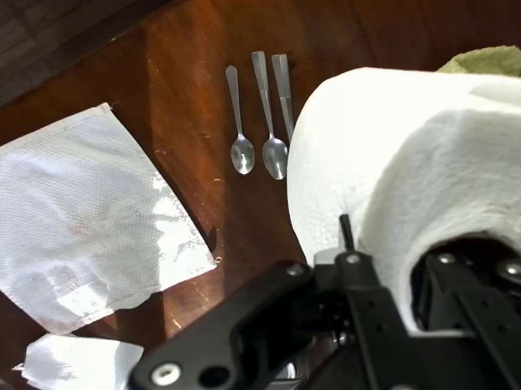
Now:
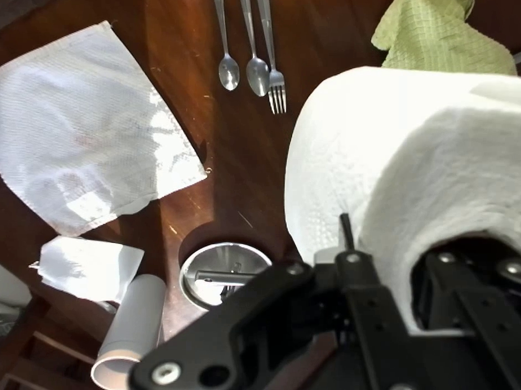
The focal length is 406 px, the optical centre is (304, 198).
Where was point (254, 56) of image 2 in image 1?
[272, 136]
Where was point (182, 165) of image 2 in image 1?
[188, 254]
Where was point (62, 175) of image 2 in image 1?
[53, 268]
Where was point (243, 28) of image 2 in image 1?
[260, 107]
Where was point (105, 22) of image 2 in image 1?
[104, 105]
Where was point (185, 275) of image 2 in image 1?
hidden
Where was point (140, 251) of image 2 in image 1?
[140, 349]
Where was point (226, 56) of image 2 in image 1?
[239, 137]
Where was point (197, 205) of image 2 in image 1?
[205, 297]
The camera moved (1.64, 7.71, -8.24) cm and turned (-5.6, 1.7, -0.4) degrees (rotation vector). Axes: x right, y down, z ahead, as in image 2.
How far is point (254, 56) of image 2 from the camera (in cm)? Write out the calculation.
In image 1: (272, 136)
Lens distortion: small
Corrected for the turn = (272, 136) rotated by (5.6, -1.7, 0.4) degrees = (260, 94)
Disparity in y = 94 - 56 = 38 px
Pixels from centre = 94 - 198 = -104 px
Depth = (focal length · move down - pixels from centre · move ahead) / disparity = (406 · 7.71 - (-104) · (-8.24)) / 38 = (3130.26 - 856.96) / 38 = 2273.3 / 38 = 59.8 cm
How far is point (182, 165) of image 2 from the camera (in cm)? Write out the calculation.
In image 1: (188, 254)
Lens distortion: small
Corrected for the turn = (188, 254) rotated by (5.6, -1.7, 0.4) degrees = (176, 213)
Disparity in y = 213 - 165 = 48 px
Pixels from centre = 213 - 198 = 15 px
Depth = (focal length · move down - pixels from centre · move ahead) / disparity = (406 · 7.71 - 15 · (-8.24)) / 48 = (3130.26 - (-123.6)) / 48 = 3253.86 / 48 = 67.8 cm
